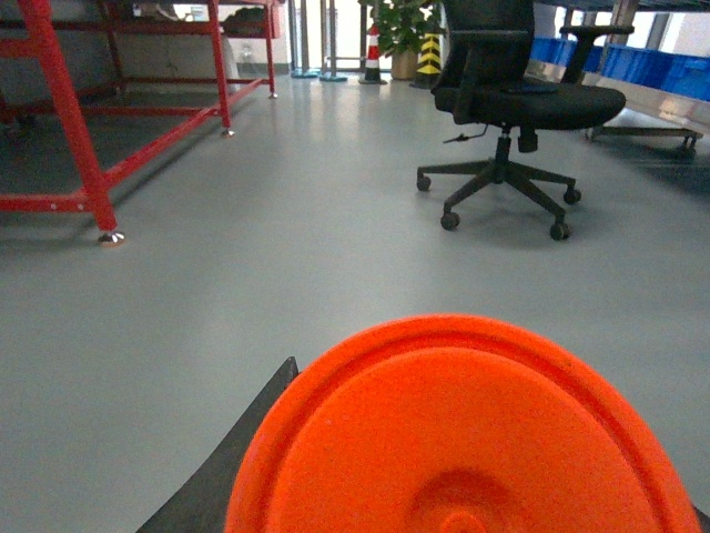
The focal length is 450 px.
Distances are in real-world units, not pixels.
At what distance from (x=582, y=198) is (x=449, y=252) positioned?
815 mm

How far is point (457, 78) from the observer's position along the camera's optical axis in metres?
1.534

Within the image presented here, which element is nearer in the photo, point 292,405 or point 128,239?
point 292,405

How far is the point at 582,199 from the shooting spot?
6.019 ft

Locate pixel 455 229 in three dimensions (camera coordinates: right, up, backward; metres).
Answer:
(0.322, 0.165, -1.547)

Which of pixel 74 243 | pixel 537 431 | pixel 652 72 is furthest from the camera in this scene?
pixel 652 72

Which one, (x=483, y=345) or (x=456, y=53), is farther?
(x=456, y=53)

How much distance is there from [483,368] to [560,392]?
0.50 inches

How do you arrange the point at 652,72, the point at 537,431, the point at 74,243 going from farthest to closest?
the point at 652,72 → the point at 74,243 → the point at 537,431

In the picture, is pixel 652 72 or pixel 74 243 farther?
pixel 652 72

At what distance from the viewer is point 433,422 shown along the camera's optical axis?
2.95 inches

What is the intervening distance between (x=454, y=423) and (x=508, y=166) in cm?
169.2

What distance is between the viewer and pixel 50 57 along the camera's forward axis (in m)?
1.108

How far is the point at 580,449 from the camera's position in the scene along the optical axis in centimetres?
7.0

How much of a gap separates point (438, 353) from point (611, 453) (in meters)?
0.030

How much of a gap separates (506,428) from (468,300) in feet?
3.690

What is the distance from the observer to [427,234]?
4.941ft

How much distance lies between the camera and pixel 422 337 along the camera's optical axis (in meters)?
0.074

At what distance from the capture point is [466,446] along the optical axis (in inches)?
2.94

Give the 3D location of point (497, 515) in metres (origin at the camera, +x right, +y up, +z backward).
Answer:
(0.022, -0.040, -0.073)

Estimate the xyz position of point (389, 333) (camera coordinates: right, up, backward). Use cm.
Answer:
(0.5, -0.9, -7.4)

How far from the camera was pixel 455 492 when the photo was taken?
7.4 centimetres

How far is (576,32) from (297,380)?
1.957 m
